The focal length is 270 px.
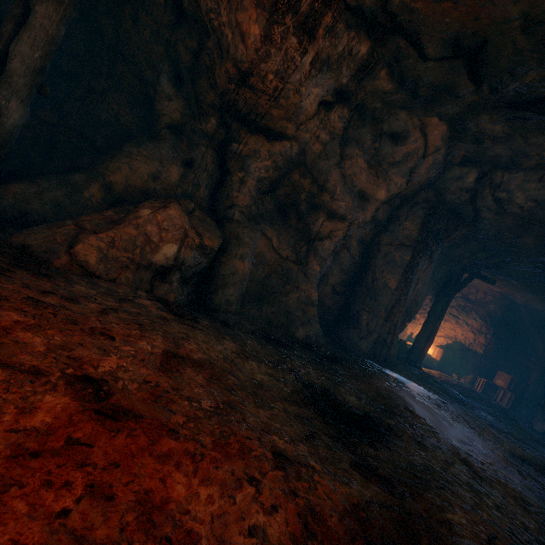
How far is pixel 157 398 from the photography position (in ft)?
5.01

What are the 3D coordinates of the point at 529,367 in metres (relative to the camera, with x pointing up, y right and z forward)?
(-4.24, 11.47, 12.17)

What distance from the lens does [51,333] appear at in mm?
1667

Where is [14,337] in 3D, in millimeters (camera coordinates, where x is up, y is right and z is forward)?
(-353, -1400, 1477)

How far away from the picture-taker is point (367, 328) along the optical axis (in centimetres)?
697

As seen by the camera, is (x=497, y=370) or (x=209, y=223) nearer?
(x=209, y=223)

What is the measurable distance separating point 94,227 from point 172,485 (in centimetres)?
318

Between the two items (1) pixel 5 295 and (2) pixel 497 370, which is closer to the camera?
(1) pixel 5 295

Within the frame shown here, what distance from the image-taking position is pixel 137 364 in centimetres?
174

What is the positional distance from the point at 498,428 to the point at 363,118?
7.16 m

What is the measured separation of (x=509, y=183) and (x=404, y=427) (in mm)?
5942

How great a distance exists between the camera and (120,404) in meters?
1.38

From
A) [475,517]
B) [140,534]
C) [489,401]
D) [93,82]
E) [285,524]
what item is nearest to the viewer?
[140,534]

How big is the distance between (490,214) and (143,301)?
7.78 metres

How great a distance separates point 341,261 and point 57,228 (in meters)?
5.98

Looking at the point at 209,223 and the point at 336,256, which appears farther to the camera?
the point at 336,256

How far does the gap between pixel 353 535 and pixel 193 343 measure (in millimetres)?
1730

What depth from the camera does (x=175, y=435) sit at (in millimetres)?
1328

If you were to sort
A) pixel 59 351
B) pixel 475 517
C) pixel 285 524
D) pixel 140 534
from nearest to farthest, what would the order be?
pixel 140 534 < pixel 285 524 < pixel 59 351 < pixel 475 517

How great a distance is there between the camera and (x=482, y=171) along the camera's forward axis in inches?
245

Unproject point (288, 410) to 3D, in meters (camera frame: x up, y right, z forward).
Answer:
(-1.16, 0.13, 2.29)

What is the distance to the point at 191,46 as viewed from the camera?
4.79 meters

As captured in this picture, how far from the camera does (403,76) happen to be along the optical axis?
4367mm
